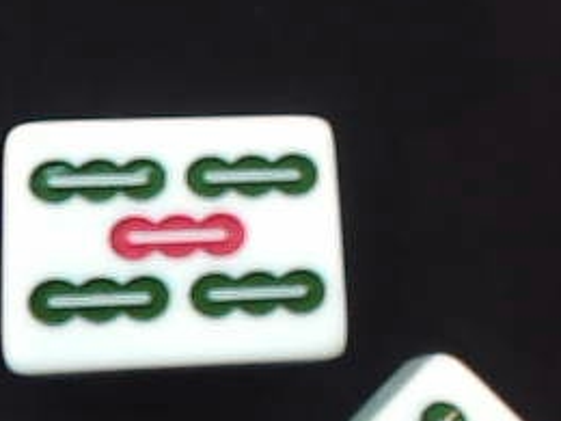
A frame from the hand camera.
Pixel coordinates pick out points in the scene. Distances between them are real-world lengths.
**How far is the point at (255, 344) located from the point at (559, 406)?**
5.2 centimetres

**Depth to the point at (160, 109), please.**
15.3 centimetres

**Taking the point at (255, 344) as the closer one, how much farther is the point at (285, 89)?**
3.0 centimetres

